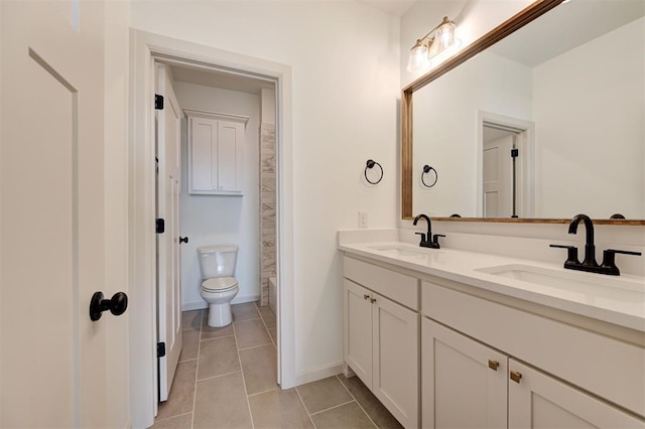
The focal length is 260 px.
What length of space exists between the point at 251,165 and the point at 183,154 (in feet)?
2.44

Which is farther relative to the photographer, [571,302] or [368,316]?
[368,316]

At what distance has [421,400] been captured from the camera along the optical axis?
111cm

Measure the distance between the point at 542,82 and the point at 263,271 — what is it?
9.23 feet

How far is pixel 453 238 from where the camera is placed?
1615 millimetres

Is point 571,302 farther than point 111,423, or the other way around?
point 111,423

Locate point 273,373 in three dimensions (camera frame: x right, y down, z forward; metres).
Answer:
(-0.34, 1.10, 1.79)

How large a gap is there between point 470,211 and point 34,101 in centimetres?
179

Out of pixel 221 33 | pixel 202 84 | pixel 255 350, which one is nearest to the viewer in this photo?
pixel 221 33

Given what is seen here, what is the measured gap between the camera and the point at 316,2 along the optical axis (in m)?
1.73

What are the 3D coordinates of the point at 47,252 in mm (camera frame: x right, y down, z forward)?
(-488, 67, 458)

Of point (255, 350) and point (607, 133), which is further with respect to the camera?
point (255, 350)

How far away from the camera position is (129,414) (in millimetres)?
1302

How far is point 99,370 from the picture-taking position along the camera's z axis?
0.65m

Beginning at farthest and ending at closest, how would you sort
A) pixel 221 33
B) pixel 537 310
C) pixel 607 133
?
1. pixel 221 33
2. pixel 607 133
3. pixel 537 310

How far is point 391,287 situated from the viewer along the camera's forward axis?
128 centimetres

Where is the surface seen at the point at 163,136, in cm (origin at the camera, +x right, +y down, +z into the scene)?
(-93, -46, 151)

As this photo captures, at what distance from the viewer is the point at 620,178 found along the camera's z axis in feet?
3.18

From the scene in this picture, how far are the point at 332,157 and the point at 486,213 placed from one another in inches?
39.3

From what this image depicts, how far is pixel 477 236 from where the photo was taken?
1470 millimetres

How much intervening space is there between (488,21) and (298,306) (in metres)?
1.98

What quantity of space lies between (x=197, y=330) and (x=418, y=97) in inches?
109

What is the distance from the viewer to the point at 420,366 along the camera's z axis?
1.12m
